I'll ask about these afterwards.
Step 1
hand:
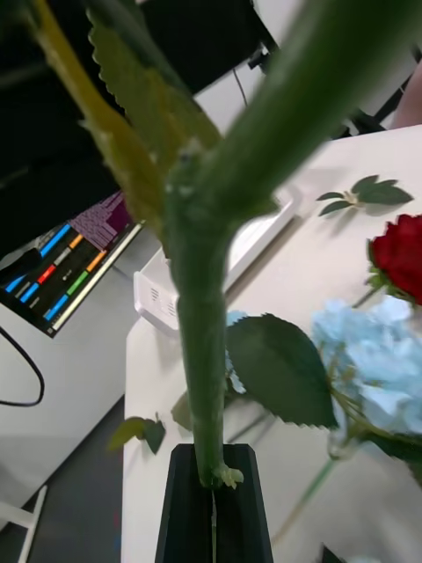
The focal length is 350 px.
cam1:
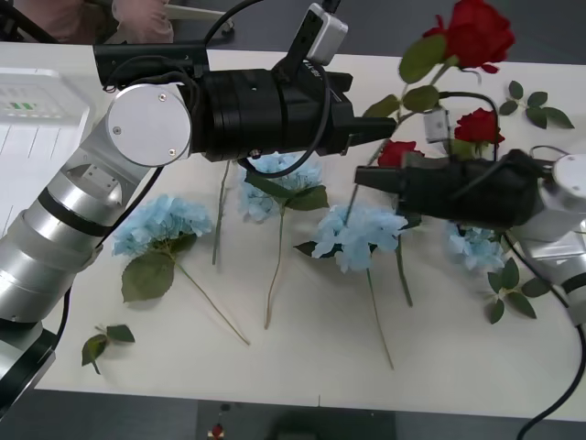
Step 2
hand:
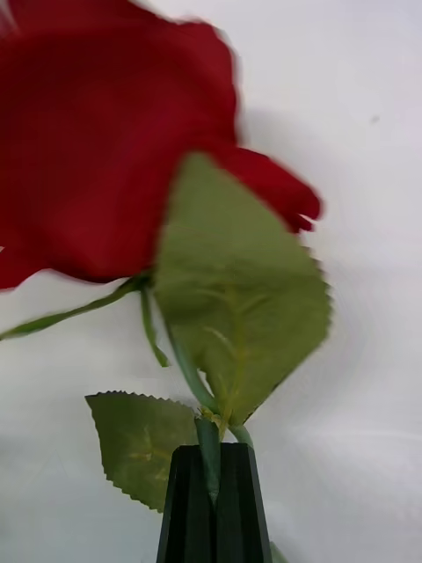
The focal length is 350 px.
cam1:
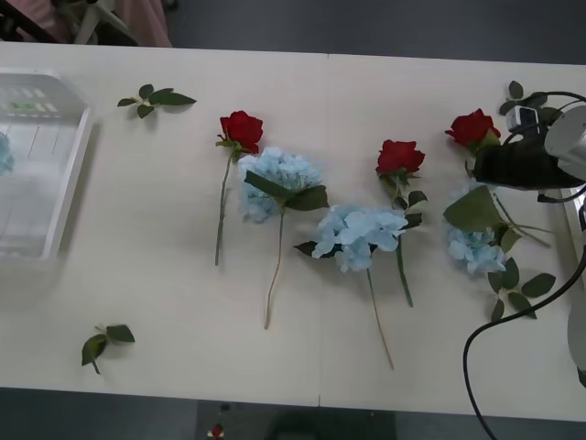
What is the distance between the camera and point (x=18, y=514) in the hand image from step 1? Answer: about 2.57 m
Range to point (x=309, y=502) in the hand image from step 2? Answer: about 0.13 m
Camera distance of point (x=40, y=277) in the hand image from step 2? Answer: about 0.14 m
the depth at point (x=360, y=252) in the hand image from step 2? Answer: about 0.12 m
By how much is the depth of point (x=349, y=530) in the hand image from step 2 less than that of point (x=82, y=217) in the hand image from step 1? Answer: 1.86 m
